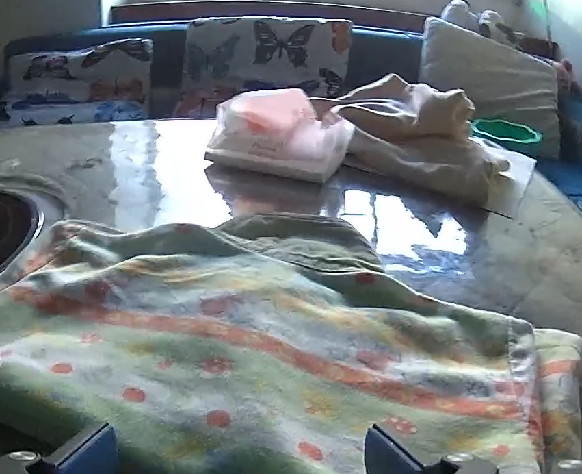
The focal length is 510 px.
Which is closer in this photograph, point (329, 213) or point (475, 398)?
point (475, 398)

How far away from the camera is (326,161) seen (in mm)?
438

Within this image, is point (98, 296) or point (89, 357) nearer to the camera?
point (89, 357)

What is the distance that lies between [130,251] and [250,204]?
13.0 cm

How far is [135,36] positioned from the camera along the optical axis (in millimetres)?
1800

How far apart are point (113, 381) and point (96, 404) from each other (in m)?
0.015

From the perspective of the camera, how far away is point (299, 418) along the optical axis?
0.588 feet

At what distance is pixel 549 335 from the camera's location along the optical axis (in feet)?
0.788

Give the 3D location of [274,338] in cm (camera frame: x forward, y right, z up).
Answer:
(21.6, -0.7, -4.3)

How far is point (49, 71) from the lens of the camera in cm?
171.2

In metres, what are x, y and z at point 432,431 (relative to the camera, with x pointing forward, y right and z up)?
(0.184, 0.057, -0.074)

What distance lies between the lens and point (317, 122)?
430mm

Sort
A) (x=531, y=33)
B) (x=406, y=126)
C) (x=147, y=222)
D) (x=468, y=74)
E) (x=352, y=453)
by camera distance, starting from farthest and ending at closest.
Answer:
(x=531, y=33) → (x=468, y=74) → (x=406, y=126) → (x=147, y=222) → (x=352, y=453)

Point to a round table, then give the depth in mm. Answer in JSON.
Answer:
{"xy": [377, 217], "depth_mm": 391}

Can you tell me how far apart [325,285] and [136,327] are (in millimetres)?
101

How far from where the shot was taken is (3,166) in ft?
1.593

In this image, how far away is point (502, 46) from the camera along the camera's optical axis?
1.795 m

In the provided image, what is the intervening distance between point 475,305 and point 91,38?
6.320ft
